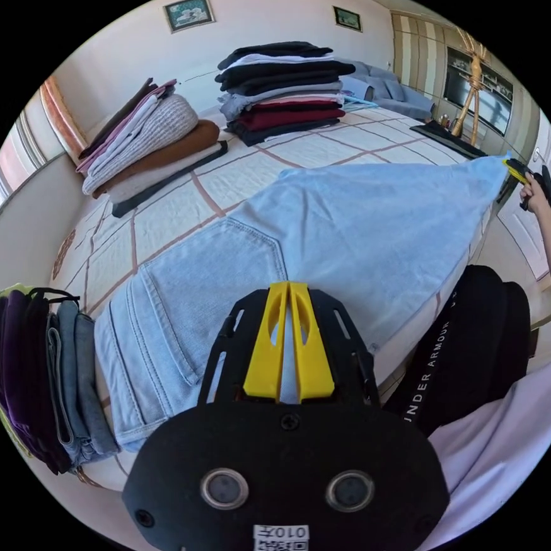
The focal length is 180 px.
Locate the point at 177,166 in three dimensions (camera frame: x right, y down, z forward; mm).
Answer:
(-325, -365, 475)

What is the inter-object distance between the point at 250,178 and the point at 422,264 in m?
0.422

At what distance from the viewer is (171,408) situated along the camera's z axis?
0.148 m

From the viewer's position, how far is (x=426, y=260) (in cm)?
22.3

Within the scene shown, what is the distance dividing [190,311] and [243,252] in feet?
0.352

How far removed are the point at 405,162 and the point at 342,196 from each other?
35.8 centimetres

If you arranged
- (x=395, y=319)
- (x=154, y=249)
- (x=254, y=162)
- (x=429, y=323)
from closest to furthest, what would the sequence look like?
(x=395, y=319) → (x=429, y=323) → (x=154, y=249) → (x=254, y=162)

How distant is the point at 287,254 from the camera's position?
0.809 feet

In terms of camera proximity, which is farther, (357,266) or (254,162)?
(254,162)

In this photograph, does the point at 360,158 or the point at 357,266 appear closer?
the point at 357,266

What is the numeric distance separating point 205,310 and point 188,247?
10.7cm

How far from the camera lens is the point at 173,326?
19.3 cm

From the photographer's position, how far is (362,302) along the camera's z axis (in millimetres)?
205

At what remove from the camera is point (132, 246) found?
38.3 cm

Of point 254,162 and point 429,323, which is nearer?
point 429,323

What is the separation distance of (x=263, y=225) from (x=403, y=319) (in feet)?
0.805

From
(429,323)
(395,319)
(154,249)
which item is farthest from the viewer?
(154,249)

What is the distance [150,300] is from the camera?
0.686ft

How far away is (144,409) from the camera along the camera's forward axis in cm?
14.1

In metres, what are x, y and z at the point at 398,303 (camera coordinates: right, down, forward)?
(0.166, 0.036, 0.201)

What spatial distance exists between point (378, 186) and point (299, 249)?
0.231 metres

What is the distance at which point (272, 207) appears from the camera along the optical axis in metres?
0.286

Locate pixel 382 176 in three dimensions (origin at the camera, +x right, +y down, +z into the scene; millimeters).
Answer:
(230, -220, 309)
